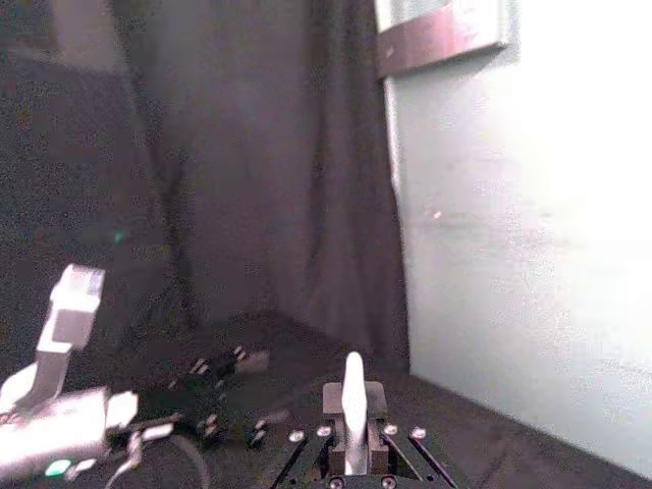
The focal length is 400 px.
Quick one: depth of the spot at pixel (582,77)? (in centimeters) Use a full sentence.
Measured from the camera, the spot at pixel (582,77) is 59.7 centimeters away.
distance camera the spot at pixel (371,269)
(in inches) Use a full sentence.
From the lens, the spot at pixel (371,269) is about 36.4 inches away.
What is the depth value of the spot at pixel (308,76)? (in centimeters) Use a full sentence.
From the viewpoint of this photo, the spot at pixel (308,76) is 81.3 centimeters away.
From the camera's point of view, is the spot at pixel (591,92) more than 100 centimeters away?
Nope
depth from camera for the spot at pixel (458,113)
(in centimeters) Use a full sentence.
Looking through the camera, the spot at pixel (458,113) is about 76.0 centimeters away.
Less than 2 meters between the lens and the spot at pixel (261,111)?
Yep
